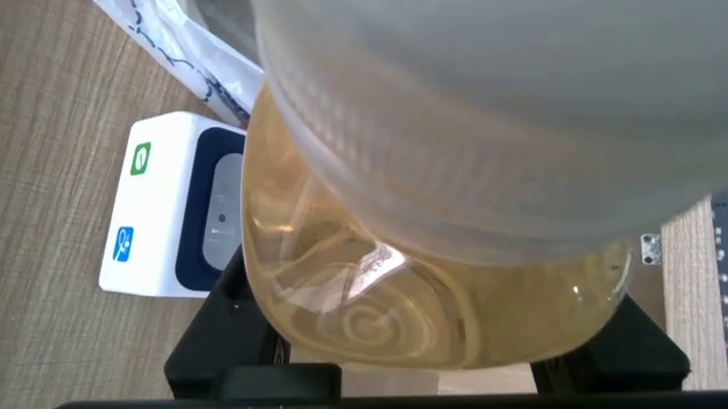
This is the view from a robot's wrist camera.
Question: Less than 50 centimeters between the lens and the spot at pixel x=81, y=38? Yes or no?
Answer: yes

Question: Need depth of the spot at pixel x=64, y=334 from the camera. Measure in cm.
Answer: I'd say 19.8 centimeters.

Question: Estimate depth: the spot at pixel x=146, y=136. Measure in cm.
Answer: It's 20.5 centimeters away.

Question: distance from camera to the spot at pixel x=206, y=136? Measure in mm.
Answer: The spot at pixel x=206, y=136 sits about 198 millimeters away.

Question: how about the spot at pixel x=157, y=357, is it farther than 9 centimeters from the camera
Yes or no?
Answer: yes

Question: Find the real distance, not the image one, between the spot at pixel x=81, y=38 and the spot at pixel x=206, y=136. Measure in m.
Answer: They're about 0.093 meters apart.

